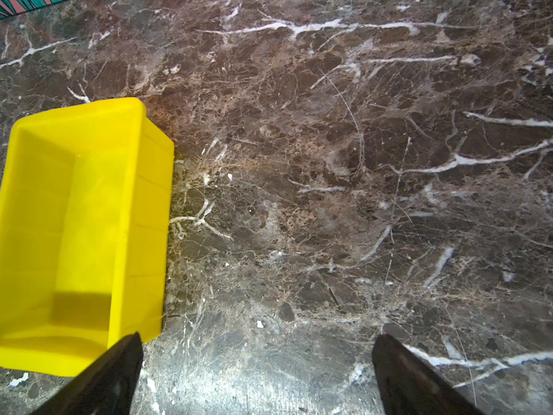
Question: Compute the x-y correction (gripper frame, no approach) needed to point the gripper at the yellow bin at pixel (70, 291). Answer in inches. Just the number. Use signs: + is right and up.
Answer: -9.0, -4.8

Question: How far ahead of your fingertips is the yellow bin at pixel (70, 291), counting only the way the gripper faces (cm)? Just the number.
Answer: 14.8

